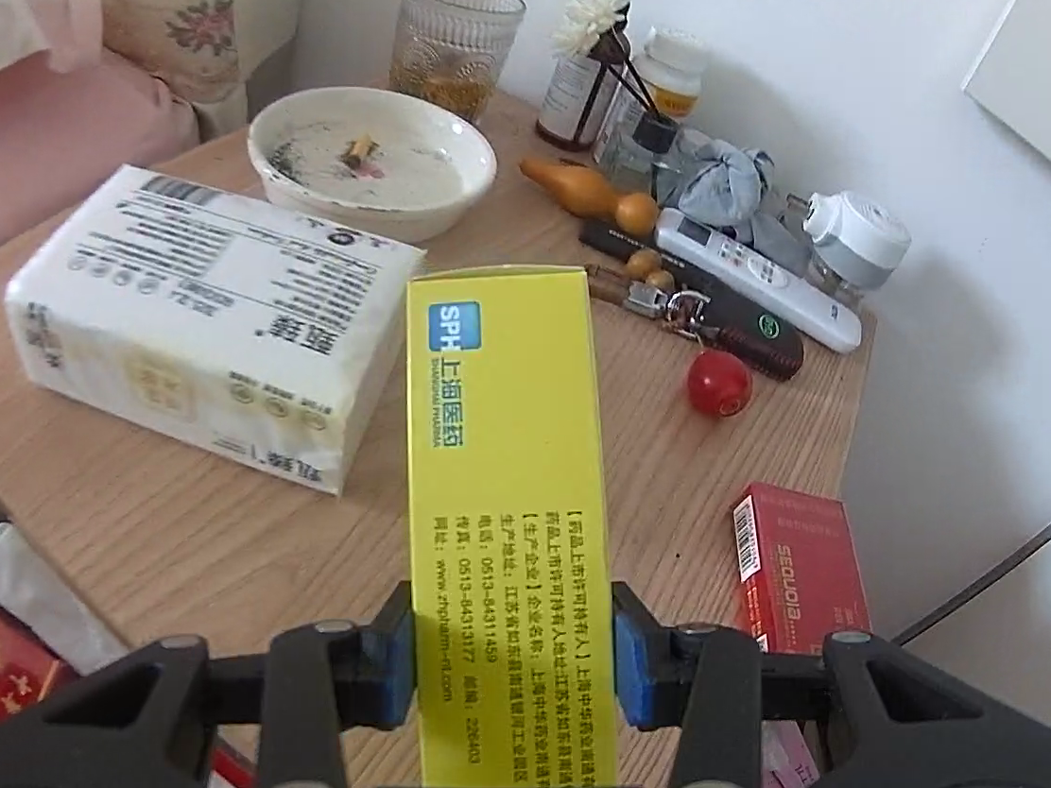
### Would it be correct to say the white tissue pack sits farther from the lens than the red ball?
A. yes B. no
B. no

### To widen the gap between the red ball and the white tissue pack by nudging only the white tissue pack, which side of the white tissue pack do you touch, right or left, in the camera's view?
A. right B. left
A. right

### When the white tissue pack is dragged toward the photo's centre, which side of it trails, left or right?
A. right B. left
B. left

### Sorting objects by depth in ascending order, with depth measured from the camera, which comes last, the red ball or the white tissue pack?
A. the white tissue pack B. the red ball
B. the red ball

